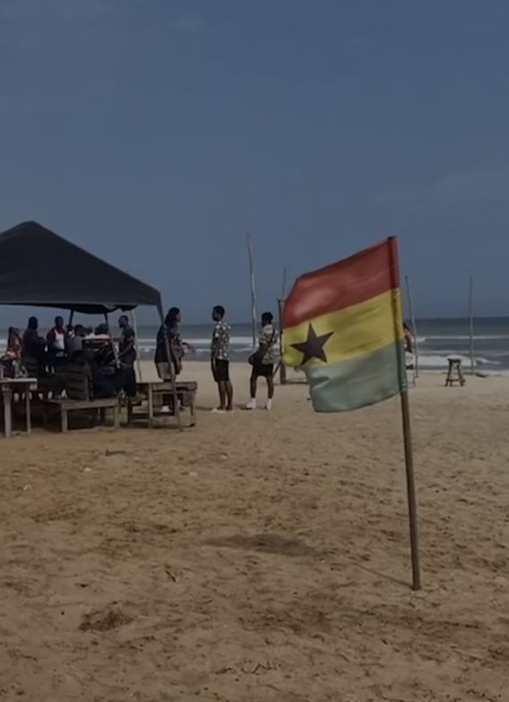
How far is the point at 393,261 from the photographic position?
5.00 m

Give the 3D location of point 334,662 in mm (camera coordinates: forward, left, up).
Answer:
(4017, -342, -1334)

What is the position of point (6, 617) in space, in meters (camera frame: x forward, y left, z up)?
(4.43, 1.17, -1.26)

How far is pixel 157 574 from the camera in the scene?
16.9 feet

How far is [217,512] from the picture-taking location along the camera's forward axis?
6489 mm

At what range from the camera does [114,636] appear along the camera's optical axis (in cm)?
425

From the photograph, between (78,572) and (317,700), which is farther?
(78,572)

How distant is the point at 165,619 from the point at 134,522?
1.77 metres

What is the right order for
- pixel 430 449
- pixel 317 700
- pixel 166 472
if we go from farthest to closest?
pixel 430 449 > pixel 166 472 > pixel 317 700

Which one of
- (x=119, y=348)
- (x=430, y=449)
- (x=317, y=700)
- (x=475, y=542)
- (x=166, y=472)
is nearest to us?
(x=317, y=700)

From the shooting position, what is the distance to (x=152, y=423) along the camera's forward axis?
10731 mm

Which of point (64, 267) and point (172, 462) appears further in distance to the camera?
point (64, 267)

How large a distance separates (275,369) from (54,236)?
4.09m

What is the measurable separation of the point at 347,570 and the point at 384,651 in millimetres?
1144

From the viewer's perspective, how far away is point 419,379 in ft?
69.9

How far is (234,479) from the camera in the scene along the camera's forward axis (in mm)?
7562

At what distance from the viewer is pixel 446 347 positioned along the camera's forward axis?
4384 cm

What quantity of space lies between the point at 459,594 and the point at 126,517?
2398 millimetres

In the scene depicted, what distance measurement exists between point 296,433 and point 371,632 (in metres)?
6.05

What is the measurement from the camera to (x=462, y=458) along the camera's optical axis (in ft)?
29.0

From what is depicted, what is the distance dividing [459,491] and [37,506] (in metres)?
3.21

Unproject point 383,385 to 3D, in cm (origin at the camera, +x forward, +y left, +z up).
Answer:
(502, -69, -18)

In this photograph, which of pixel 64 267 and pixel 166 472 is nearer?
pixel 166 472
